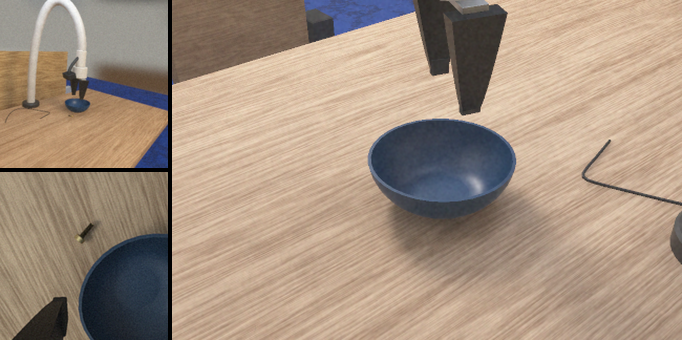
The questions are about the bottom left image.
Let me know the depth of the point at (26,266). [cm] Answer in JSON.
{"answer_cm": 19.5}
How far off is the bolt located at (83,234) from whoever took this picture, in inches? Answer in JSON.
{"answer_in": 7.0}
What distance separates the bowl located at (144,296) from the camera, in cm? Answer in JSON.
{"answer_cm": 19.7}
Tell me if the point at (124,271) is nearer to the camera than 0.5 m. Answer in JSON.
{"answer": true}
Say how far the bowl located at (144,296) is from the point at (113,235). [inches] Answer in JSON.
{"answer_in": 3.2}
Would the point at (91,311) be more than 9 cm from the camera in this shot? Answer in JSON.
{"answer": true}
